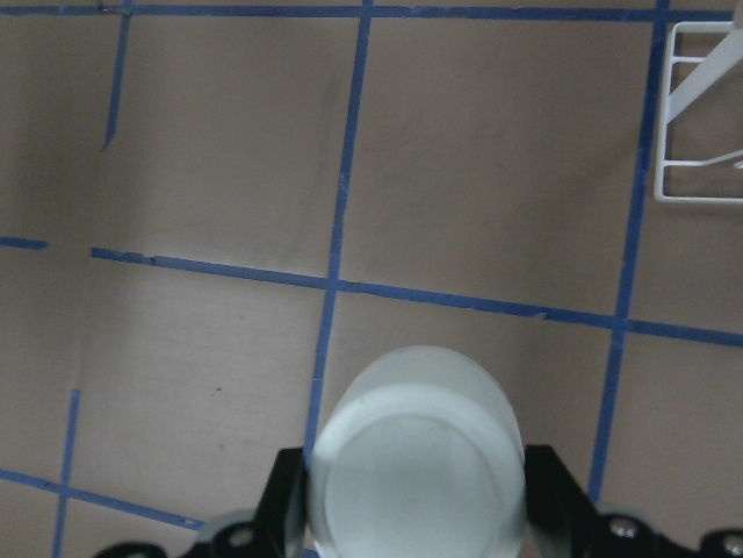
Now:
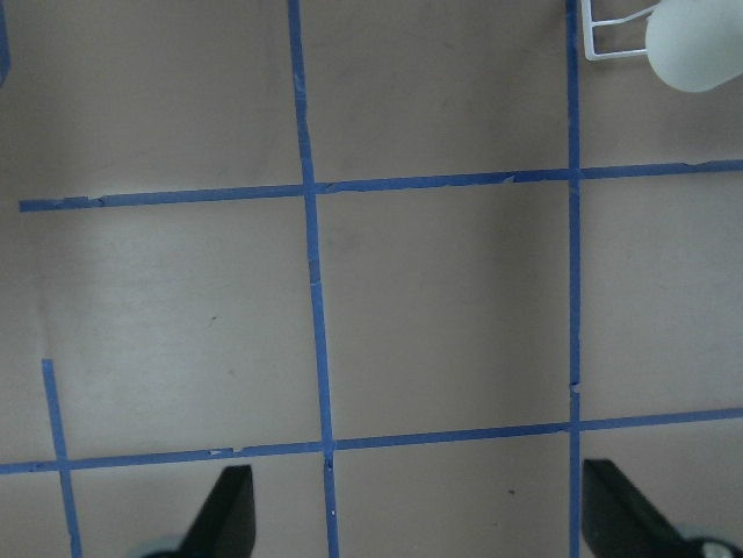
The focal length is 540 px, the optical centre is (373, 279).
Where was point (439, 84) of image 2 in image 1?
[480, 203]
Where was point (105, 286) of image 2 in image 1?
[137, 336]
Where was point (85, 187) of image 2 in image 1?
[143, 246]
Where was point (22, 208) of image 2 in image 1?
[93, 254]
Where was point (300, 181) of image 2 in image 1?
[324, 275]
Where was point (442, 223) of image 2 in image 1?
[459, 347]
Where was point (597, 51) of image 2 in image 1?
[667, 193]
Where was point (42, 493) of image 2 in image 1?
[42, 512]
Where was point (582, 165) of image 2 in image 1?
[631, 316]
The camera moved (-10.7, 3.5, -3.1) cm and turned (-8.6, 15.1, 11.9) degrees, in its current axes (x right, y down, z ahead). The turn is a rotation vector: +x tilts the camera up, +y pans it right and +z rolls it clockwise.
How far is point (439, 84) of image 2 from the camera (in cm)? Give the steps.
In image 1: (480, 203)
Lens distortion: small
Without the rotation = (480, 203) rotated by (8.6, -15.1, -11.9) degrees = (311, 113)
Parallax in x = 311 - 439 = -128 px
Pixels from centre = 311 - 373 = -62 px
Depth = (focal length × move right - pixels from centre × move ahead) / parallax = (540 × (-10.7) - (-62) × (-3.1)) / (-128) = (-5778 - 192.2) / (-128) = -5970.2 / (-128) = 46.6 cm
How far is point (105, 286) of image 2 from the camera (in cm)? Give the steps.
In image 1: (137, 336)
Lens distortion: small
Without the rotation = (137, 336) rotated by (8.6, -15.1, -11.9) degrees = (-42, 329)
Parallax in x = -42 - 105 = -147 px
Pixels from centre = -42 - 373 = -415 px
Depth = (focal length × move right - pixels from centre × move ahead) / parallax = (540 × (-10.7) - (-415) × (-3.1)) / (-147) = (-5778 - 1286.5) / (-147) = -7064.5 / (-147) = 48.1 cm
